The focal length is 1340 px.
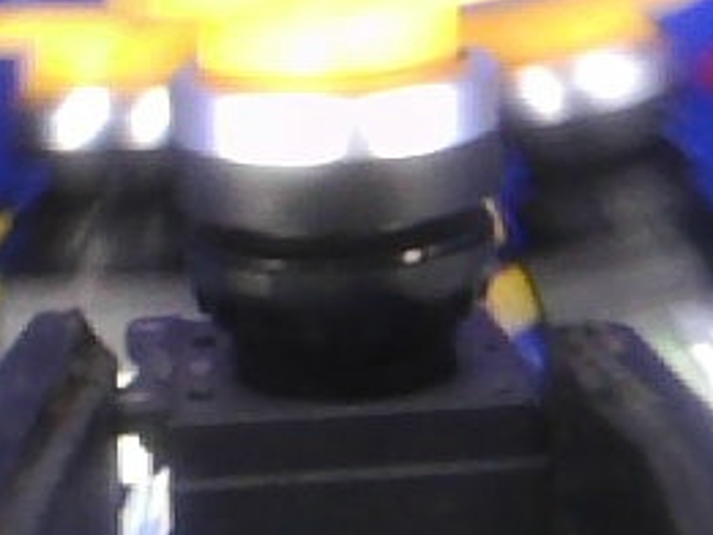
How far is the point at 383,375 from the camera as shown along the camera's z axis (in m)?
0.11

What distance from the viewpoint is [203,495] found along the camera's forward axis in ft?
0.36

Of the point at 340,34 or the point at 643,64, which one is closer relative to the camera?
the point at 340,34

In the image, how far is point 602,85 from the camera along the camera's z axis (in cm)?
19.7

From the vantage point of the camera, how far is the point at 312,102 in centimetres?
9.6

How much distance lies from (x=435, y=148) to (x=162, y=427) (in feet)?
0.11

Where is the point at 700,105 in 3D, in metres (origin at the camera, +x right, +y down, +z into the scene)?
(0.055, -0.026, 0.213)

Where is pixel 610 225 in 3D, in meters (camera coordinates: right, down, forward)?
(0.038, -0.006, 0.202)

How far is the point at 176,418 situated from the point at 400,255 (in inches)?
0.87

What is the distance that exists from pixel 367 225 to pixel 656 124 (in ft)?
0.35

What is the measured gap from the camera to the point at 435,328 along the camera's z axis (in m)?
0.11

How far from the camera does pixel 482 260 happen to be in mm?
113

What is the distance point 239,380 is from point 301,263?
13mm

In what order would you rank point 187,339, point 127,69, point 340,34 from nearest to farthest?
point 340,34
point 187,339
point 127,69

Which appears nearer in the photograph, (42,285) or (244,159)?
(244,159)

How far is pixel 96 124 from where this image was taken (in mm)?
195

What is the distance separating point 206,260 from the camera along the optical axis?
11.2cm

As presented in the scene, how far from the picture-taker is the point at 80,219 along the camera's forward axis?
19.8cm

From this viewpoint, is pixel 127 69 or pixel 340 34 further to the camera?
pixel 127 69

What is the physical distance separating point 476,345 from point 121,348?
89 mm

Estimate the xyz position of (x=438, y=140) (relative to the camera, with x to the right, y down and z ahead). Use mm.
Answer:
(6, -10, 101)

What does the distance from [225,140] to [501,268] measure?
10.8cm

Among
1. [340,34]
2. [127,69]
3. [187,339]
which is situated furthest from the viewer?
[127,69]
